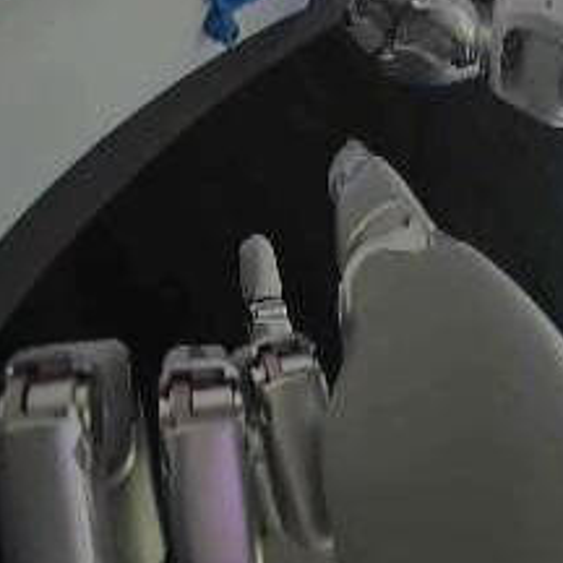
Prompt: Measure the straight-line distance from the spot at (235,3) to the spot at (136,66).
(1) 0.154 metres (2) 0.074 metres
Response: (2)

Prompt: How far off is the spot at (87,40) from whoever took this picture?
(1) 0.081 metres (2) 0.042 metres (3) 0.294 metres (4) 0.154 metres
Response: (4)

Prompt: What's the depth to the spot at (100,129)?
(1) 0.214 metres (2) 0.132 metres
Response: (1)

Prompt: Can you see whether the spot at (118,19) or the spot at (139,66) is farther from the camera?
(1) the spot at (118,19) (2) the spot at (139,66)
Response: (2)

